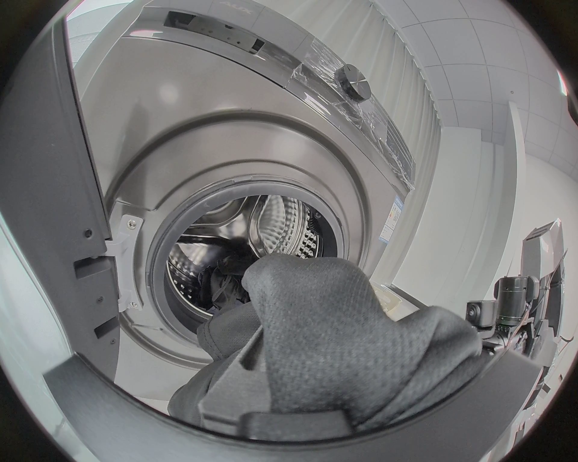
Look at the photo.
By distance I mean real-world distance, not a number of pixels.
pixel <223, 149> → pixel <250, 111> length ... 2 in
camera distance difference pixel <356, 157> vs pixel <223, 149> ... 3 in
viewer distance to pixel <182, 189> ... 5 in
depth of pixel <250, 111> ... 5 in
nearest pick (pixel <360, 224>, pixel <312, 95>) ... pixel <312, 95>
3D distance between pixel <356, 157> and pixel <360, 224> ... 5 in
